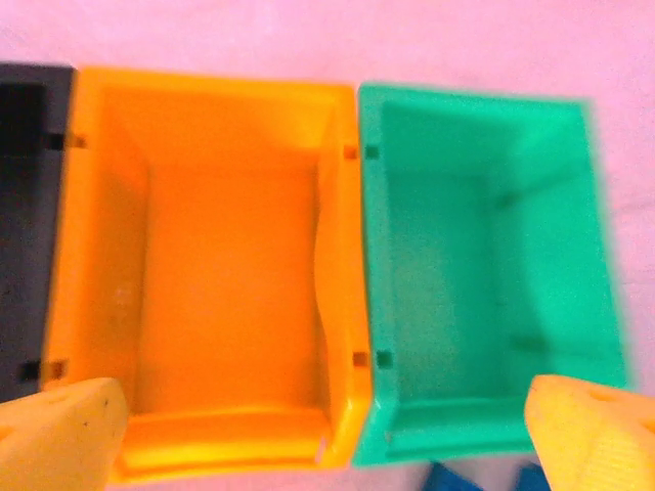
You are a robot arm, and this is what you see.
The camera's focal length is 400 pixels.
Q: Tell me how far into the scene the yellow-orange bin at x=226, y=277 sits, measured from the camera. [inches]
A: About 9.2 in.
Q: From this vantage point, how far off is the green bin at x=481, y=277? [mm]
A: Estimated at 258 mm.
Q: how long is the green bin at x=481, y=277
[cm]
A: Roughly 18.3 cm at its longest.
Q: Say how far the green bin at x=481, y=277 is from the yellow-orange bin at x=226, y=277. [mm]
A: That's roughly 160 mm.
